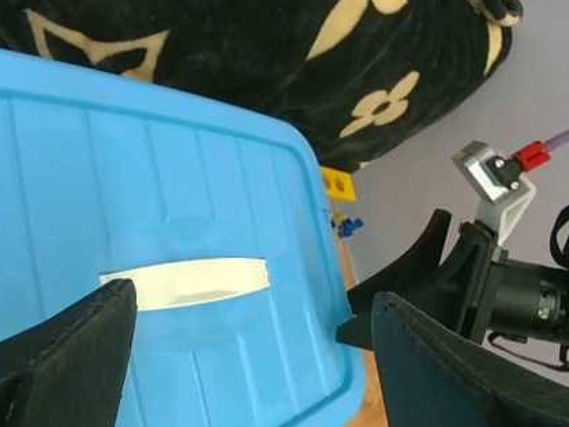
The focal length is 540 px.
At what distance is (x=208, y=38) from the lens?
17.26 inches

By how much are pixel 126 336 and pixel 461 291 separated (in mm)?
284

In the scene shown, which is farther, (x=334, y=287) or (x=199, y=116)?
(x=334, y=287)

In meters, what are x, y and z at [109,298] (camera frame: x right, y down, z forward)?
(-0.041, 0.020, 0.124)

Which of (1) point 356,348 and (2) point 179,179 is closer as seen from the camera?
(2) point 179,179

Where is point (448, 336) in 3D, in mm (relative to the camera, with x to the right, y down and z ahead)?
(32, 24, 107)

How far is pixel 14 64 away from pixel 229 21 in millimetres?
220

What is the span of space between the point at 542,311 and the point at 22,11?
18.35 inches

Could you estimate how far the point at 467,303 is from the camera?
1.200 feet

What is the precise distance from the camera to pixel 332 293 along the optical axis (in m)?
0.42

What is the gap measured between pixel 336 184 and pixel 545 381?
61.9cm

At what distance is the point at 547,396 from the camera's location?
0.255ft

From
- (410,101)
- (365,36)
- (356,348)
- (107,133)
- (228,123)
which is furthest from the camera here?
(410,101)

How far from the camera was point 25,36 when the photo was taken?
1.435 feet

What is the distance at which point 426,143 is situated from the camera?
86.0 cm

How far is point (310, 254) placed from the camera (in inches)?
16.23

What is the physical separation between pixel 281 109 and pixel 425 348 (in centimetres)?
45.4

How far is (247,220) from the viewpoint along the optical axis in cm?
35.6

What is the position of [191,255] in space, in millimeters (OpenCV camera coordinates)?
(-54, 24, 305)

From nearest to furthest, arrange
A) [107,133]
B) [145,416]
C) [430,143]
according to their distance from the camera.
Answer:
1. [145,416]
2. [107,133]
3. [430,143]

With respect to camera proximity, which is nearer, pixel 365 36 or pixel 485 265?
pixel 485 265

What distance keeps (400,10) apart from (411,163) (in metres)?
0.37

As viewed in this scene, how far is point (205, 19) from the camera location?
0.42m
